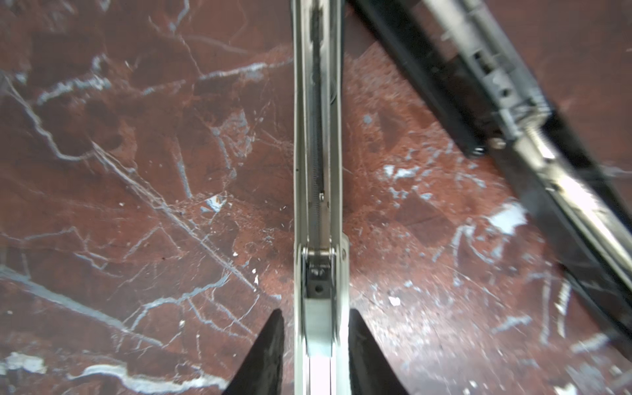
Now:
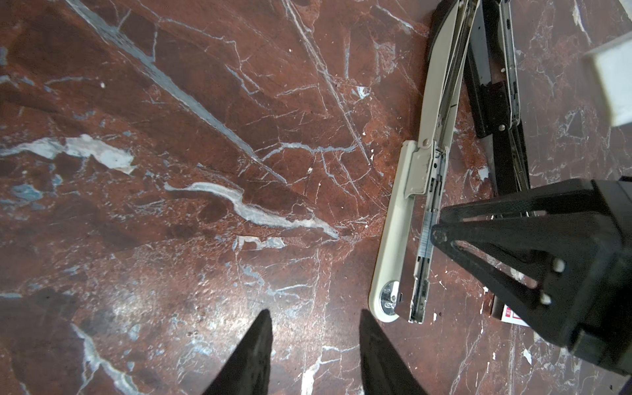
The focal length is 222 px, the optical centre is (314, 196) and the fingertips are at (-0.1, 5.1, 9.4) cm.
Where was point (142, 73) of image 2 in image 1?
[26, 291]
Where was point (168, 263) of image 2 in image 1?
out of view
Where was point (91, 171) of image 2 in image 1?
[24, 377]
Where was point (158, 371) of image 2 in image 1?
out of view
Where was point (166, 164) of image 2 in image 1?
[63, 358]
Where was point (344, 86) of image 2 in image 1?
[190, 208]
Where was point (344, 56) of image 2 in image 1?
[179, 173]
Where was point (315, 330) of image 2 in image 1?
out of view
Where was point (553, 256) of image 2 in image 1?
out of view
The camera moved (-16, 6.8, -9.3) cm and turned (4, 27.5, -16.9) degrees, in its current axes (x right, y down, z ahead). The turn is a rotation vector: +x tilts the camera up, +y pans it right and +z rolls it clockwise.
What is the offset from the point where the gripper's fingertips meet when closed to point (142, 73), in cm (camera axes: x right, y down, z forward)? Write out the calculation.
Match in image 1: (26, 291)
Lens distortion: small
With the camera's turn undone = (26, 291) rotated by (-4, -27.5, 16.9) degrees = (-1167, 216)
Shift in x = -1167 - 142 = -1309 px
Pixels from centre = -1167 - 314 = -1481 px
Depth = (focal length × move right - pixels from centre × move ahead) / shift = (222 × (-16) - (-1481) × (-9.3)) / (-1309) = (-3552 - 13773.3) / (-1309) = -17325.3 / (-1309) = 13.2 cm
Right of the camera ≈ -10.3 cm
Down from the camera ≈ -6.8 cm
Offset = (right, down, depth) - fingertips = (-10.3, -6.8, 13.2) - (-0.1, 5.1, 9.4) = (-10.2, -11.9, 3.8) cm
Between the fingers? no
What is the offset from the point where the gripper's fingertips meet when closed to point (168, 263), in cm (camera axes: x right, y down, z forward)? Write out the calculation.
Match in image 1: out of view, so can't triangulate
Depth by eye ≈ 14.0 cm
Right of the camera ≈ -9.3 cm
Down from the camera ≈ 4.0 cm
Offset = (right, down, depth) - fingertips = (-9.3, 4.0, 14.0) - (-0.1, 5.1, 9.4) = (-9.2, -1.1, 4.6) cm
Between the fingers? no
